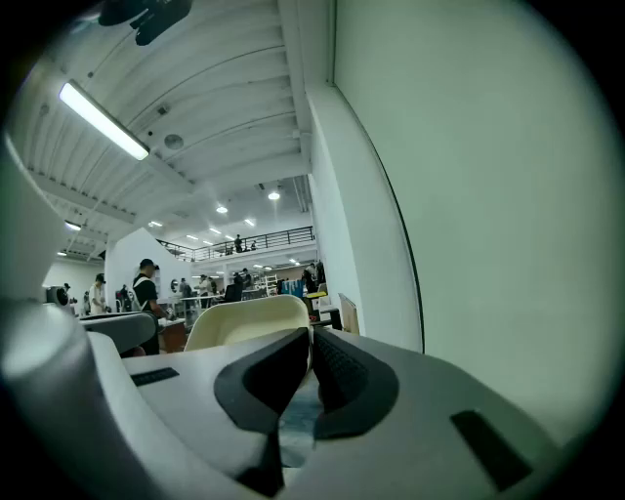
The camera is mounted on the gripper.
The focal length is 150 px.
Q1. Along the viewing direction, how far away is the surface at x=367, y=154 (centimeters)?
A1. 63.1 centimeters

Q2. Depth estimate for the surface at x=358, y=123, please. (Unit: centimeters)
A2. 66.5 centimeters

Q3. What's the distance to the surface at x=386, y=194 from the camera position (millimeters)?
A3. 589 millimeters

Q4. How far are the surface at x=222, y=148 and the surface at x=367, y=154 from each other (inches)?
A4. 75.9 inches

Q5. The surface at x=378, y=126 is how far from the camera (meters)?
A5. 0.522 meters

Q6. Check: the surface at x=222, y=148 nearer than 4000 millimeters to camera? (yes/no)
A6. yes

